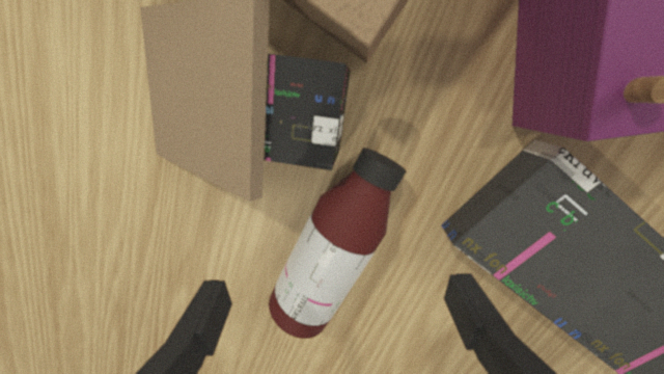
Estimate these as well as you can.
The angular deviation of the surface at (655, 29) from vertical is 90°.
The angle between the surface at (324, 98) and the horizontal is 0°.
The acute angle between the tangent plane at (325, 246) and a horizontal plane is 22°.
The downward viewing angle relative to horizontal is 69°.
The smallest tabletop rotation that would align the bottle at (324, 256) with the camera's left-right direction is 64°.
